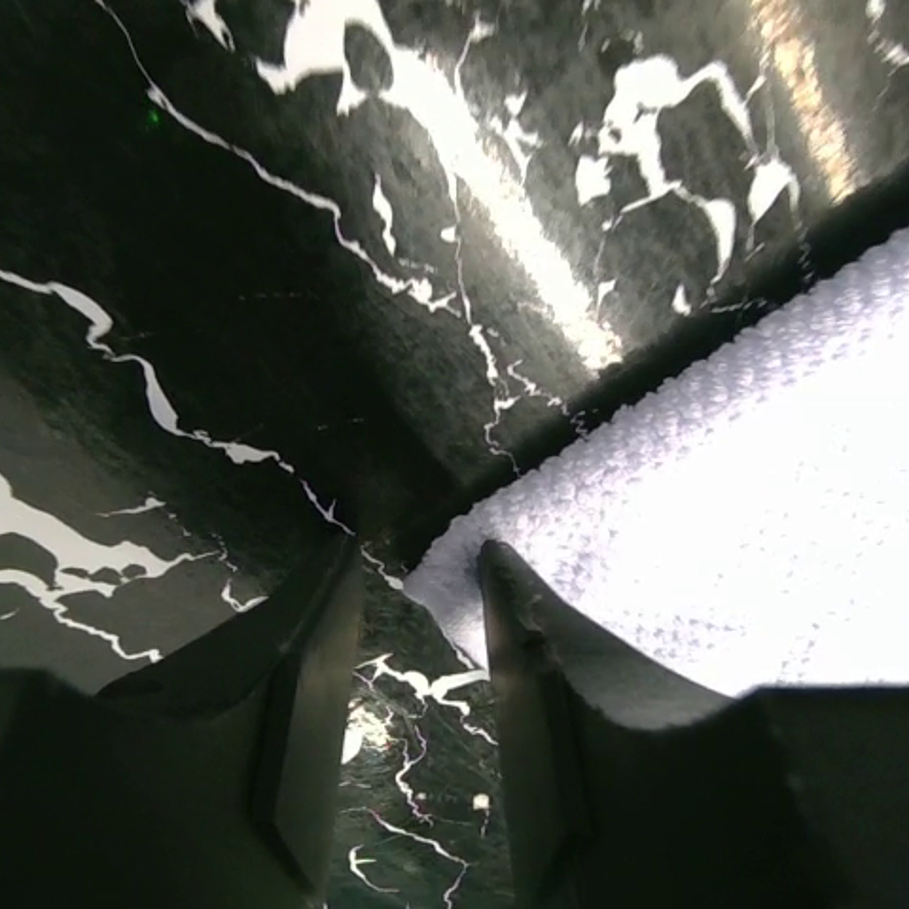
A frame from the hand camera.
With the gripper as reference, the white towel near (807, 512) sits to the right.
